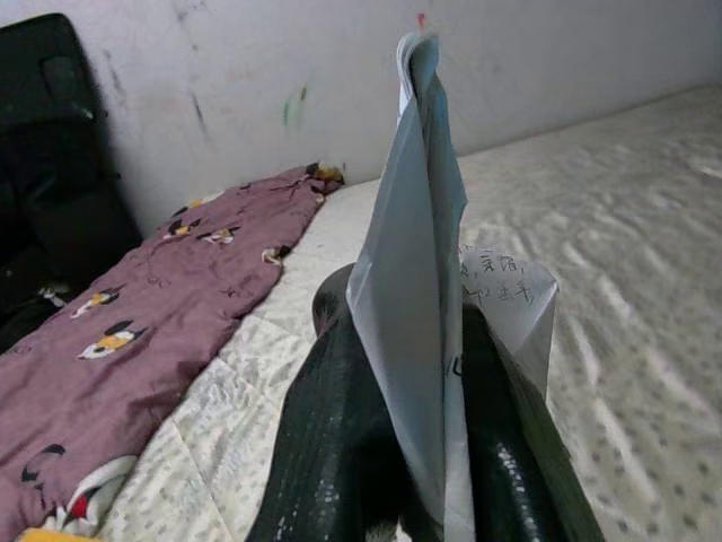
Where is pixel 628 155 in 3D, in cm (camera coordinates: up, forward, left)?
(21.7, 88.8, -52.1)

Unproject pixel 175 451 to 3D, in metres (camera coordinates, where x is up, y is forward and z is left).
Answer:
(-0.198, 0.494, 0.200)

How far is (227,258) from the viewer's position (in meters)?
1.005

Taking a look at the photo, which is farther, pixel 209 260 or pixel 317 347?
pixel 209 260

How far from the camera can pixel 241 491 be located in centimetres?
40.8

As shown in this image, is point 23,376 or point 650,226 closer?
point 650,226

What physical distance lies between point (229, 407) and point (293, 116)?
1039 millimetres

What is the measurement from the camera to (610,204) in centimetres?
71.7

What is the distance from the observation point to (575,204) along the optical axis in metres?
0.757

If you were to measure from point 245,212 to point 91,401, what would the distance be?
78.2 centimetres

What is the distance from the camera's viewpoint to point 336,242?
0.960m

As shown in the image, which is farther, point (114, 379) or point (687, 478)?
point (114, 379)

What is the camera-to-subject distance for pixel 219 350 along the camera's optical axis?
671 mm

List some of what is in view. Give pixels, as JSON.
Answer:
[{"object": "paper slip", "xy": [420, 261]}]

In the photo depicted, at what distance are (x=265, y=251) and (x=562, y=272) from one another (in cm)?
58.5

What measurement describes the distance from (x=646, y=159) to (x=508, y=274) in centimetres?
90.1

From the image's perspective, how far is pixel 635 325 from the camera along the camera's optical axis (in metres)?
0.446

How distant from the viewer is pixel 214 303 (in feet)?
2.601
